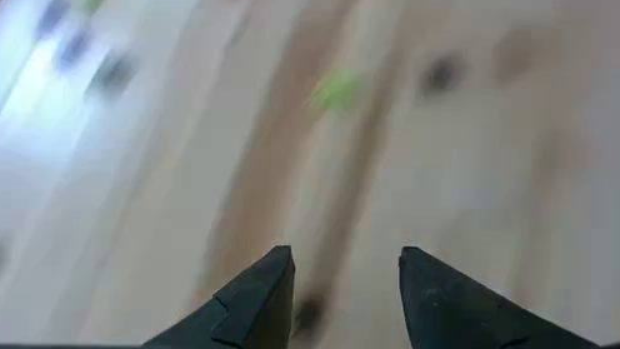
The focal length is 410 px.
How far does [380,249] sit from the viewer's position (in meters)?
0.233

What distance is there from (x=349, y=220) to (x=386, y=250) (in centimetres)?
2.9

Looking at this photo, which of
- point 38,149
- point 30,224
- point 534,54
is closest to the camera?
point 534,54

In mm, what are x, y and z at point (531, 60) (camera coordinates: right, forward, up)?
(139, 255, 71)

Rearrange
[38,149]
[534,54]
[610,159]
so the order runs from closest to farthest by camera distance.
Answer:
[610,159], [534,54], [38,149]

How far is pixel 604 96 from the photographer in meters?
0.237

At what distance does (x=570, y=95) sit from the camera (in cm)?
24.1

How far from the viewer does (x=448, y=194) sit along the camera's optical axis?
23.6 centimetres

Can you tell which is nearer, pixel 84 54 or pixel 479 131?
pixel 479 131

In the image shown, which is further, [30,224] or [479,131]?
[30,224]

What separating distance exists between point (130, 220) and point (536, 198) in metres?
0.256

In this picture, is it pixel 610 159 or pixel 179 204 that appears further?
pixel 179 204

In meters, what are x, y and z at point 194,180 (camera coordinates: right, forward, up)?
(-0.079, 0.276, -0.005)

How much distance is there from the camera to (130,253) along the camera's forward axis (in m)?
0.268

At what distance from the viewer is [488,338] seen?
6.1cm

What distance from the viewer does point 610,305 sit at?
198mm

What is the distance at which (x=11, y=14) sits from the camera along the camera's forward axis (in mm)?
380

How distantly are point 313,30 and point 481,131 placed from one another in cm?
13.9

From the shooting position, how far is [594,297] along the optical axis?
7.93 inches

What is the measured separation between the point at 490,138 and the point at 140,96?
25.0 cm

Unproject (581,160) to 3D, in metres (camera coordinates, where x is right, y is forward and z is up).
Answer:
(0.154, 0.227, 0.008)

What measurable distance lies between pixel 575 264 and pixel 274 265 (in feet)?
0.631

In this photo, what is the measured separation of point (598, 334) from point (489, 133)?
0.398 feet
